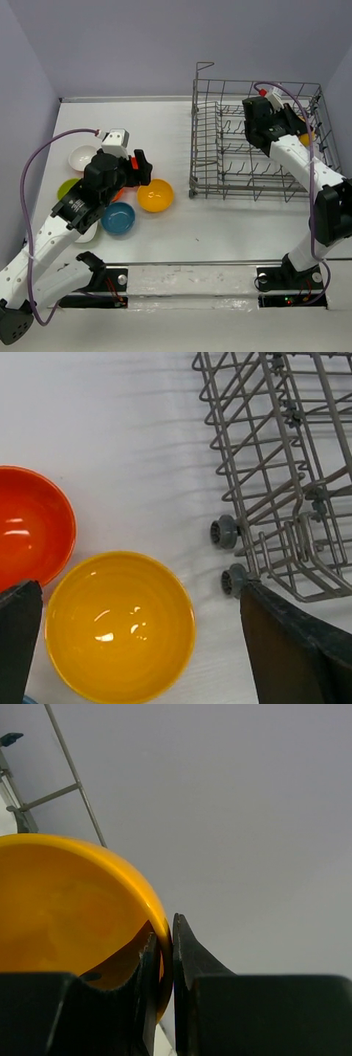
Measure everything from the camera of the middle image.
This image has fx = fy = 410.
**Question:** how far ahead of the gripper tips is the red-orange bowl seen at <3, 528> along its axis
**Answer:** 15.0 cm

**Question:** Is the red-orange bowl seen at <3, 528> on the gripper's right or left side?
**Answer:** Left

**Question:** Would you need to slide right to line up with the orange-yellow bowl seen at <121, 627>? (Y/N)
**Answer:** N

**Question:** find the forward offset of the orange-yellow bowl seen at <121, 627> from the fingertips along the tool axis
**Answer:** 8.6 cm

